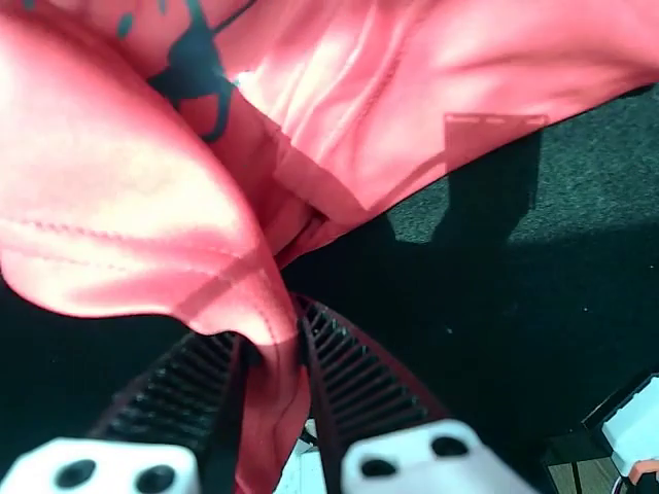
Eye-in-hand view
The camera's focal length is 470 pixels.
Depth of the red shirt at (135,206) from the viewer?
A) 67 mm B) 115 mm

B)

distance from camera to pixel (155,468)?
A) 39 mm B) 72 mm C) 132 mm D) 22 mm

B)

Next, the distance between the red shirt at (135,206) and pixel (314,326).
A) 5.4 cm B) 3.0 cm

A)

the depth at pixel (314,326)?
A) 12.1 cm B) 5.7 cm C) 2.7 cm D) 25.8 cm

A)

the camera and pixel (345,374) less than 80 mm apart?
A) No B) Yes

A)

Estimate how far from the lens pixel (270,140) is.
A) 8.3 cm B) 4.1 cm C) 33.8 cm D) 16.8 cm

D)

